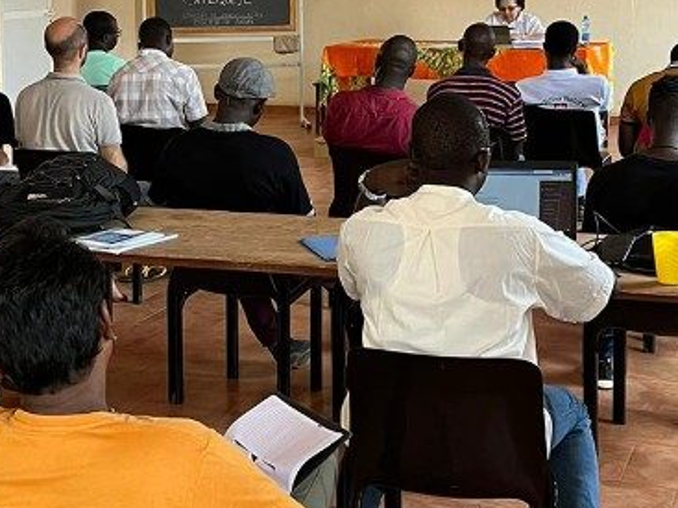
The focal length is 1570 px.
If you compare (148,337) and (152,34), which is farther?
(152,34)

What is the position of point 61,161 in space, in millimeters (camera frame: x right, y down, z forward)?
(-747, -249, 4219)

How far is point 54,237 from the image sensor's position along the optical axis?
7.12ft

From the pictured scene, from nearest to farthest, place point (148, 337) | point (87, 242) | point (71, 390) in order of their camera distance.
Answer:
point (71, 390) → point (87, 242) → point (148, 337)

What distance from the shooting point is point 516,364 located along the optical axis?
9.12ft

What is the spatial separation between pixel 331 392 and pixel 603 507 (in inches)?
50.5

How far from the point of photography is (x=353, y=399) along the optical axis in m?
2.91

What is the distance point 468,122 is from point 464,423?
0.60 metres

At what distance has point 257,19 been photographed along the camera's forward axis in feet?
42.8

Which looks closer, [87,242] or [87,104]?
[87,242]

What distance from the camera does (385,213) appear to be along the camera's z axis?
9.85ft

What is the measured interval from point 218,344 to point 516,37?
545 cm

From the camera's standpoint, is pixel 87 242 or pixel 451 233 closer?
pixel 451 233

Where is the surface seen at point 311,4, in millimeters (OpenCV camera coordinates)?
(-240, -2154, 13600)

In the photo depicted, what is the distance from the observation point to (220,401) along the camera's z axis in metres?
5.08

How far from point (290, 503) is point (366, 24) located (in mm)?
11672

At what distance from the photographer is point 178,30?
42.1 ft

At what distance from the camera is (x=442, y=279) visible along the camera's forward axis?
9.63ft

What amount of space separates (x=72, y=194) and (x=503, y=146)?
263cm

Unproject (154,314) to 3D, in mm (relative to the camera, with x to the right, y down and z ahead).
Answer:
(-740, 244, 6285)

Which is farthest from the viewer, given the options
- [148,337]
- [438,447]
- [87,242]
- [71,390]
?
[148,337]

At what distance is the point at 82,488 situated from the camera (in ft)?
6.56

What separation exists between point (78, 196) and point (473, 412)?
164 cm
